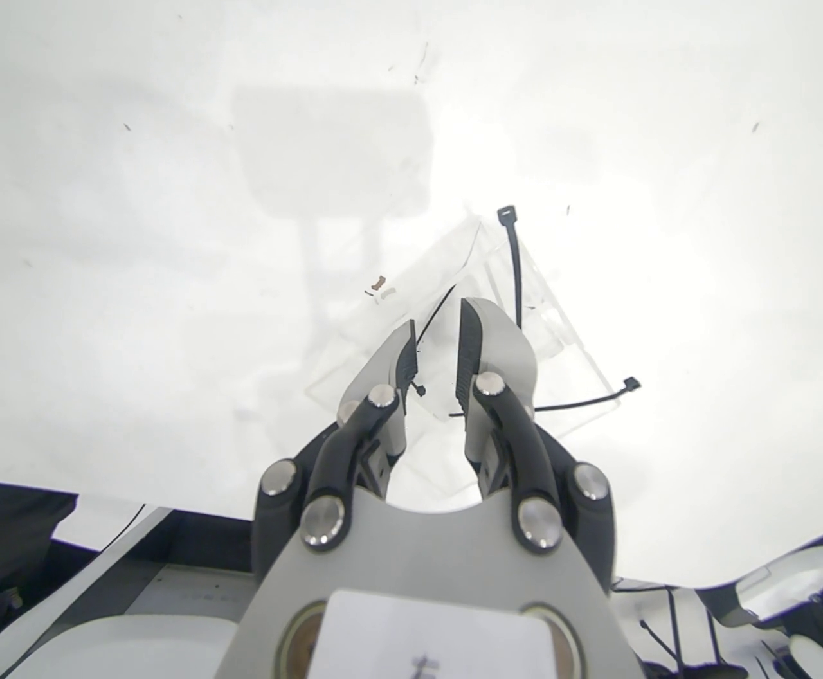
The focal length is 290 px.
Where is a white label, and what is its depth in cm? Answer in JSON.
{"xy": [420, 636], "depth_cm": 4.4}
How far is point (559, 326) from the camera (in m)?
0.15
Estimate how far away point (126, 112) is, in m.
0.10
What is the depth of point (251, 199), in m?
0.11
